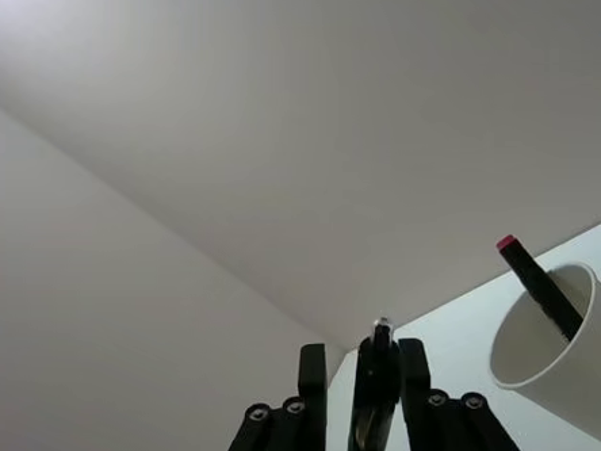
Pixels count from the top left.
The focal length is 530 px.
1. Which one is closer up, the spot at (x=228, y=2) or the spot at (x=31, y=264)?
The spot at (x=228, y=2)
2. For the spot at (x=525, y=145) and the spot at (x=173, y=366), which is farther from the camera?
The spot at (x=173, y=366)
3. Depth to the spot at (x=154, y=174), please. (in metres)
0.843 meters
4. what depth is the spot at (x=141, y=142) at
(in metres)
0.800 meters
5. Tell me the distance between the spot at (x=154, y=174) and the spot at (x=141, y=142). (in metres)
0.060 meters
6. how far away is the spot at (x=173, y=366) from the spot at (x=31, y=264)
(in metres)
0.259 meters
